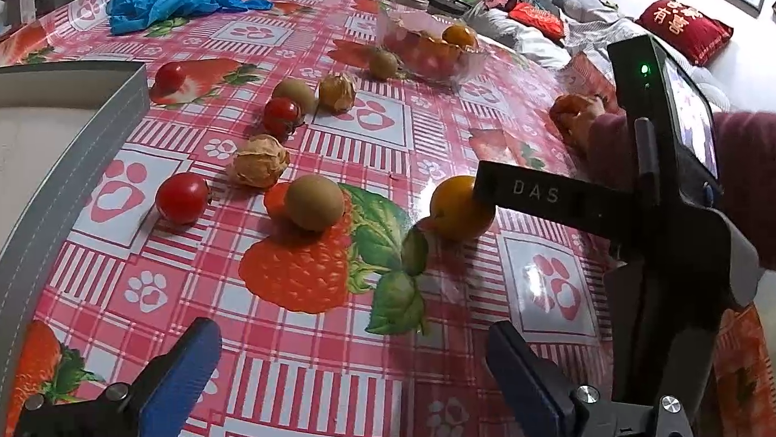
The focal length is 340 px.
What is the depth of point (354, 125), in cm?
22.5
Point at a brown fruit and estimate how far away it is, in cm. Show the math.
Pixel: (315, 201)
Endpoints: (284, 203), (343, 203)
Size in pixels = 343 - 284 = 59 px
Physical size ≈ 2.7 cm
Distance from the camera = focal length · physical size / size in pixels = 340 · 2.7 / 59 = 15.6 cm
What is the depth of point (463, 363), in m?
0.132
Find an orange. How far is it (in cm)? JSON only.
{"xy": [459, 217], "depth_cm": 15.9}
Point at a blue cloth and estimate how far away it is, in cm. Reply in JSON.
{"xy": [142, 1], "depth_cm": 28.5}
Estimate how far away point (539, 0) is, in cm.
202.3
